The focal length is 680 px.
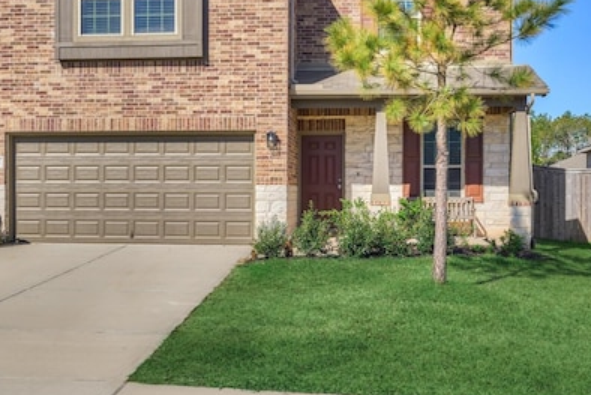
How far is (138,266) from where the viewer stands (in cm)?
1074

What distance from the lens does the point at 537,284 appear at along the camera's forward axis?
9792 millimetres

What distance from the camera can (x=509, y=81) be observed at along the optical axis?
9520mm

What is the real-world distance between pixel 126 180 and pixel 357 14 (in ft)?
19.9

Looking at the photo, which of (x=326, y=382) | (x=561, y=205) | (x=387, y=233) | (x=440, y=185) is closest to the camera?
(x=326, y=382)

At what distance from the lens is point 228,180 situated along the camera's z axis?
12.9 m

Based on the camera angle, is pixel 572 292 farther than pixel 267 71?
No

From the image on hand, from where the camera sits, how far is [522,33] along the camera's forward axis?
8.96m

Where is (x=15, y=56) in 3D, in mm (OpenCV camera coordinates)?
(-5420, -2729, 12781)

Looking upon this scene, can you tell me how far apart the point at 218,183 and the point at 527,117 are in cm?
584

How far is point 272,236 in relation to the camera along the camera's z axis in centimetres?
1155

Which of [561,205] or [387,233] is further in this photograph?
[561,205]

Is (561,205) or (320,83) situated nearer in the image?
(320,83)

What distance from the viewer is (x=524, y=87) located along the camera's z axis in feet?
39.8

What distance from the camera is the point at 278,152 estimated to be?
12626 mm

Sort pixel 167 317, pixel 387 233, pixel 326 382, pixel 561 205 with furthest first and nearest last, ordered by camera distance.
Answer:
pixel 561 205
pixel 387 233
pixel 167 317
pixel 326 382

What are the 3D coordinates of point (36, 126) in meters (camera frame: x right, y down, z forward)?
(-5.01, -1.36, 12.87)

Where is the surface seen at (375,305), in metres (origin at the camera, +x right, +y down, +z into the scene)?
(0.92, 1.24, 8.04)

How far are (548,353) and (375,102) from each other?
749 centimetres

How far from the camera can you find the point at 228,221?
42.5 ft

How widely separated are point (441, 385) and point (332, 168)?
9.27 metres

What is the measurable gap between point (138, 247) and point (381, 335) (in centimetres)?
704

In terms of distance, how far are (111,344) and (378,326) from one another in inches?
106
